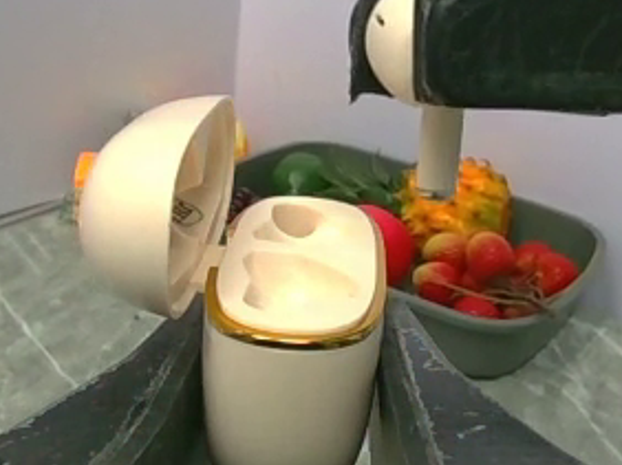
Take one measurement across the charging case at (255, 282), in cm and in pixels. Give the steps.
Real span ≈ 5.3 cm
Edge pixels: (152, 111), (358, 453)
Span in the image = √((358 - 152)² + (453 - 111)²) = 399 px
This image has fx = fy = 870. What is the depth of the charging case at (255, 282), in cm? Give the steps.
Distance from the camera = focal length × real span / span in the image = 870 × 5.3 / 399 = 11.6 cm
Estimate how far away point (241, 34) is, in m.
1.00
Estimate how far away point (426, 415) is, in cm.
9.2
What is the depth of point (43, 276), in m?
0.74
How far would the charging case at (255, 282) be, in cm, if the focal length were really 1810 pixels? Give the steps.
Distance from the camera = focal length × real span / span in the image = 1810 × 5.3 / 399 = 24.0 cm
